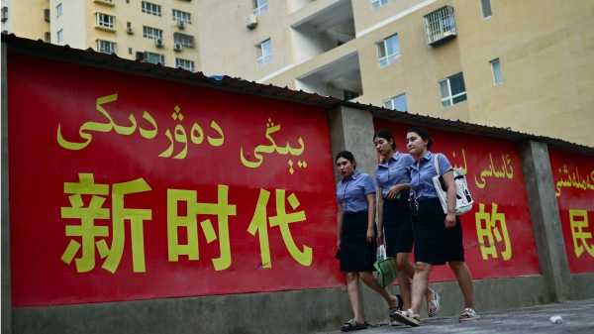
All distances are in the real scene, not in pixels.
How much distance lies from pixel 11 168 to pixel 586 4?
19191 millimetres

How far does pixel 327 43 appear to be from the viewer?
1231 inches

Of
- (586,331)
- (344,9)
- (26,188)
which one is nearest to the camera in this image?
(586,331)

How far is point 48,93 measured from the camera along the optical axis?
5711mm

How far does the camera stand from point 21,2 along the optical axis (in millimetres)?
40438

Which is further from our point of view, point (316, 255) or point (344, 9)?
point (344, 9)

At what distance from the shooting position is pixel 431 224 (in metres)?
6.20

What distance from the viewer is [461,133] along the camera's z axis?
10.2 meters

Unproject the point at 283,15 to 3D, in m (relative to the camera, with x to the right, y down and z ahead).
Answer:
(-0.60, -6.79, 30.41)

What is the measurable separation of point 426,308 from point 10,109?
5483 mm

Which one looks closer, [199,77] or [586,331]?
[586,331]

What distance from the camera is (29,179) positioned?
5.39 metres

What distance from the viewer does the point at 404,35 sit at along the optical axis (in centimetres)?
2572

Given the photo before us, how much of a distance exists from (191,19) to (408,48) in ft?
72.2

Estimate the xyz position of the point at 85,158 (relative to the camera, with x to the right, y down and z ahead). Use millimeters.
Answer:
(-1808, -76, 5801)

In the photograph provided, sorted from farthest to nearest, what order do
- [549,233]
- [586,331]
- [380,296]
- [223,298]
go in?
[549,233]
[380,296]
[223,298]
[586,331]

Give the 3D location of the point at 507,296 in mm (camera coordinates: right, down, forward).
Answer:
(3078, 1898, 9922)

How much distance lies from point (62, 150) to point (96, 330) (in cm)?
151

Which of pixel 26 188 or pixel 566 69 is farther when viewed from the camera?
pixel 566 69

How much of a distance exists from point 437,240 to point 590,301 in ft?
14.7

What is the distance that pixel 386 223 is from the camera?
6.78 meters

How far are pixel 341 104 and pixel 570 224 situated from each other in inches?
234

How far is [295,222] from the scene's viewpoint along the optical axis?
7367 mm
